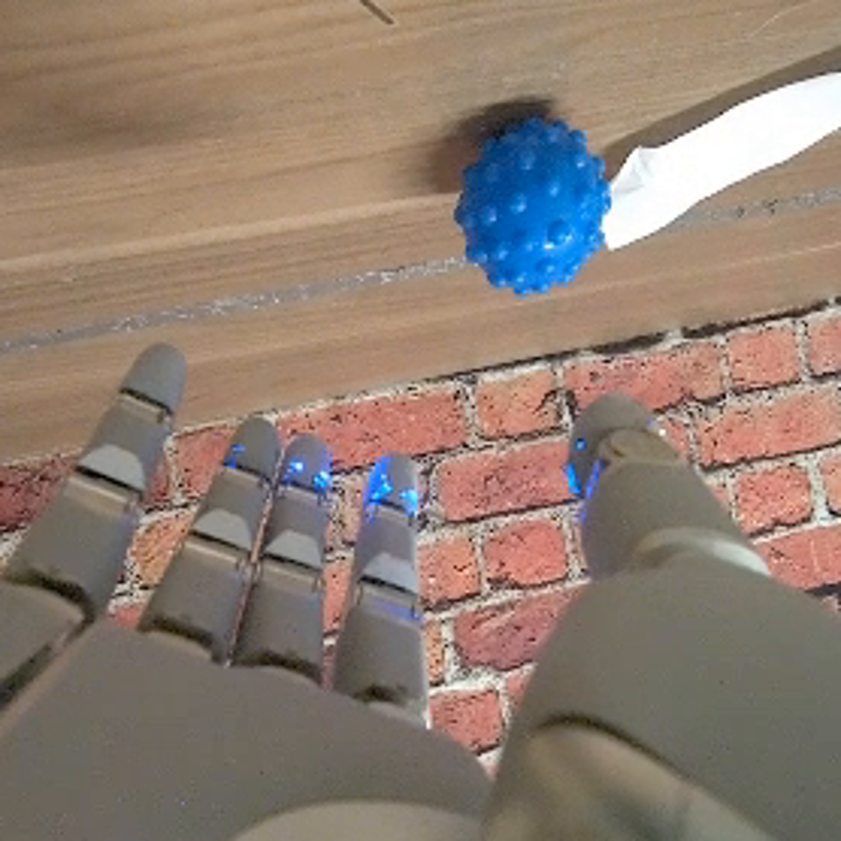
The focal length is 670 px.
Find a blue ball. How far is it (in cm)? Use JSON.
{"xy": [536, 204], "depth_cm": 25.0}
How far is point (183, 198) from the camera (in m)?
0.26
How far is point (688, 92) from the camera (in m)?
0.28
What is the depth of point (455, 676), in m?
0.64
